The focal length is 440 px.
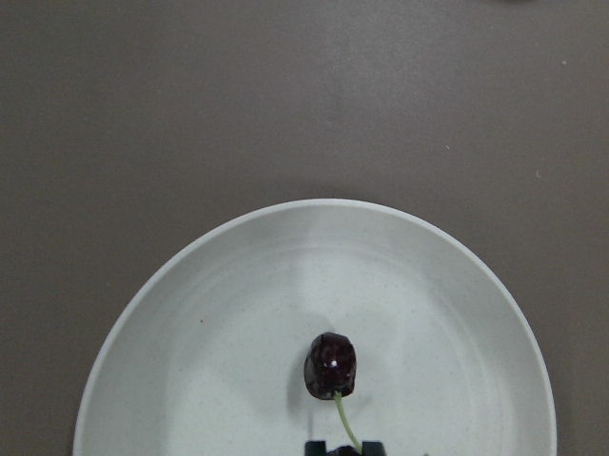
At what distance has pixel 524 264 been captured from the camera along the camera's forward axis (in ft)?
0.76

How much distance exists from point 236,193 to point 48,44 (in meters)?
0.11

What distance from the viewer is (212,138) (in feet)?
0.70

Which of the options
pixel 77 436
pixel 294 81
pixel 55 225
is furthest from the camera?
pixel 294 81

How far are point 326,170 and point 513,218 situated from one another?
10.3 centimetres

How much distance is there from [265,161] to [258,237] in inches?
1.76

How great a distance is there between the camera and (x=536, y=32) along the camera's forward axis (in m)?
0.25

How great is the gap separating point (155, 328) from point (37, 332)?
58 millimetres

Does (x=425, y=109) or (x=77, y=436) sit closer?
(x=77, y=436)

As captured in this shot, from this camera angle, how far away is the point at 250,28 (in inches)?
8.83

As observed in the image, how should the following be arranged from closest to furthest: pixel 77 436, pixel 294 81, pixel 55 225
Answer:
1. pixel 77 436
2. pixel 55 225
3. pixel 294 81

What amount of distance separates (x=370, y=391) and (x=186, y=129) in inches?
6.01

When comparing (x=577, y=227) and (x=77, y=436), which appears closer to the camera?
(x=77, y=436)

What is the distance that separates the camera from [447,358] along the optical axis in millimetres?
212

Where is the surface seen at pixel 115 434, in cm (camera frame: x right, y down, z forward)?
(-7.5, 8.2, 17.3)

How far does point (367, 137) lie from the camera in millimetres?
226

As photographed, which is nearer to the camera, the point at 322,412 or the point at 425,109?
the point at 322,412

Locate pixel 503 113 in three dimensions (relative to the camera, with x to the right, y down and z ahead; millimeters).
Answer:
(108, -62, 239)

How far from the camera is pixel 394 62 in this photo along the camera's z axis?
234 mm

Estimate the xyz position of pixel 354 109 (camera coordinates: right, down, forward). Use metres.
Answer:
(0.025, -0.060, 0.227)

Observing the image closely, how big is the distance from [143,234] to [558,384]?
22.1 centimetres

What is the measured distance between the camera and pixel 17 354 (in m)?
0.19

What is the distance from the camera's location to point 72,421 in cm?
19.1
